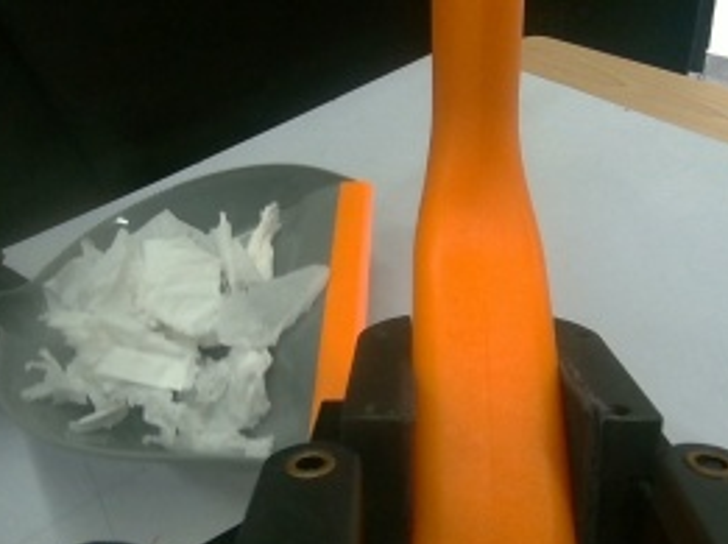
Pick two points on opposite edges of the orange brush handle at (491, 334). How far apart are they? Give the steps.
Actual size ≈ 2.1 cm
Edge pixels: (418, 337), (554, 332)
Size in pixels = sqrt((554 - 418)^2 + (337 - 332)^2) = 136 px
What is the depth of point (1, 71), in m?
0.926
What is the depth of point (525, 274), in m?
0.096
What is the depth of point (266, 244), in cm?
29.0
